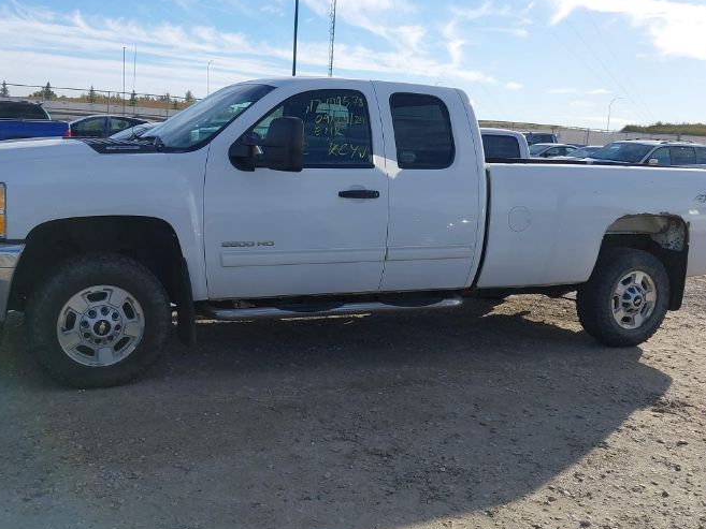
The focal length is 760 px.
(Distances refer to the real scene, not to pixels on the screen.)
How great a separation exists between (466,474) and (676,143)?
14948 mm

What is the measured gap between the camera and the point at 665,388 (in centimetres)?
561

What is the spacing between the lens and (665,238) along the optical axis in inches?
260

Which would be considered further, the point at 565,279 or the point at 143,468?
the point at 565,279

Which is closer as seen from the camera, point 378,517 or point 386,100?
point 378,517

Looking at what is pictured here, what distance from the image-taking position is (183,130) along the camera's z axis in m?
5.29

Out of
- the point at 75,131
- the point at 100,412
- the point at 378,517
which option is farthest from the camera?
the point at 75,131

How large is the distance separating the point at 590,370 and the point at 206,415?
302 centimetres

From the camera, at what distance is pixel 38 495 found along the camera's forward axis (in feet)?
11.3

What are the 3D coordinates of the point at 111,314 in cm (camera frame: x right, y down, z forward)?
(-152, 32, 472)

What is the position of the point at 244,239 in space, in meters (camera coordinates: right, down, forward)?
(-0.71, -0.16, 4.95)

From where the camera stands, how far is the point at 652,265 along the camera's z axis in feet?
21.1

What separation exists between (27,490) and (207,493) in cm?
83

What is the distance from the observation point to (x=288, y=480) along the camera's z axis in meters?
3.80

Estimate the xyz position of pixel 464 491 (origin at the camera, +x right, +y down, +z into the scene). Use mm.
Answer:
(551, 1127, 3825)

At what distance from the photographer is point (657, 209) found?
6.27 metres

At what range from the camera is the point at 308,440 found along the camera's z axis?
4266mm

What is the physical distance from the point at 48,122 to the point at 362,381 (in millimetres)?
14787

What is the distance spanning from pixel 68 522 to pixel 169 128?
3.09 meters

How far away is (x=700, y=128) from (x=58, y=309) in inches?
3077

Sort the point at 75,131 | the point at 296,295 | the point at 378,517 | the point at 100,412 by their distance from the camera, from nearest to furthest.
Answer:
the point at 378,517, the point at 100,412, the point at 296,295, the point at 75,131

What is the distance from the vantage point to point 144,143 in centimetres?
521

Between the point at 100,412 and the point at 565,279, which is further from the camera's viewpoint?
the point at 565,279
